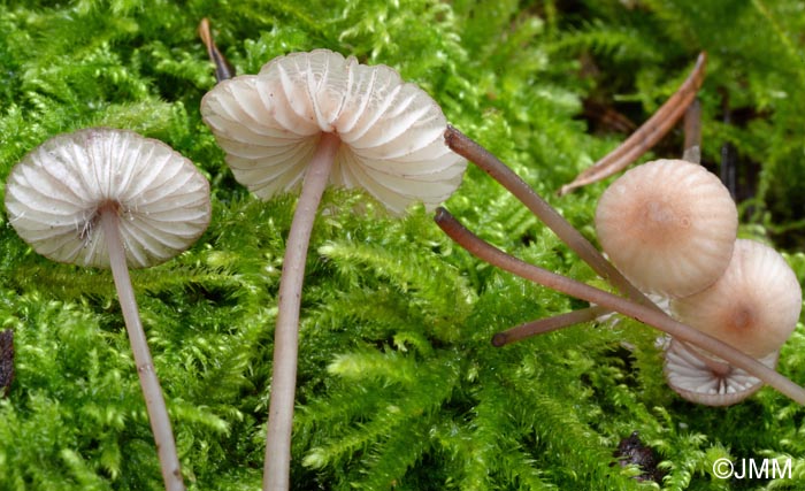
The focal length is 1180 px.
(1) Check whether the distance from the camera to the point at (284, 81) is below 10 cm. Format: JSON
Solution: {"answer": true}
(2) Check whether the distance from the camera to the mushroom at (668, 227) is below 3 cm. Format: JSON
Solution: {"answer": false}
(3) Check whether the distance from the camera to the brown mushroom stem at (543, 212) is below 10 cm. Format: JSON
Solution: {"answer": true}
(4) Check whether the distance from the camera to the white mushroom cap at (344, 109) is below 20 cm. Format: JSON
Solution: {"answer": true}
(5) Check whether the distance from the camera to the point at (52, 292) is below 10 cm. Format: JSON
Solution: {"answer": true}
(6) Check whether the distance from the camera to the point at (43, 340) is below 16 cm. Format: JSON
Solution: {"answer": true}
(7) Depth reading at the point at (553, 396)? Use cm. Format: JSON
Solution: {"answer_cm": 7.7}
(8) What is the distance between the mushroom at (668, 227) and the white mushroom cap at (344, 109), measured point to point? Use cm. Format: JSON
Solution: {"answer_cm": 2.1}
